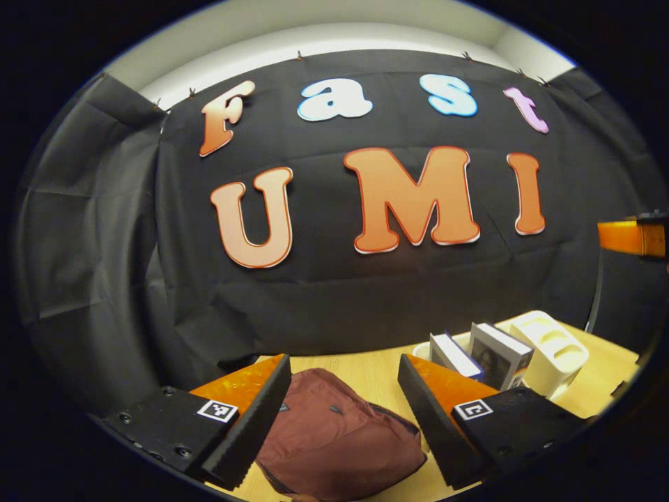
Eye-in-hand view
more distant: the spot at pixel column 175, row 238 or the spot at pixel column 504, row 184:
the spot at pixel column 175, row 238
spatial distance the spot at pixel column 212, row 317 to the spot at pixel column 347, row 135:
76.6 cm
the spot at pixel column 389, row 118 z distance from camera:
47.8 cm
